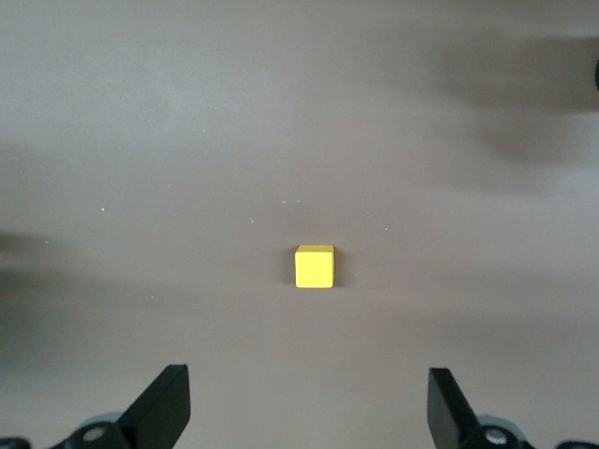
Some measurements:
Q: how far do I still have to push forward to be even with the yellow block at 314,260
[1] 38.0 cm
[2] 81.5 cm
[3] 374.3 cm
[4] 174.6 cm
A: [1] 38.0 cm
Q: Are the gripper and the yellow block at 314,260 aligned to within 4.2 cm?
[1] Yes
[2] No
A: [1] Yes
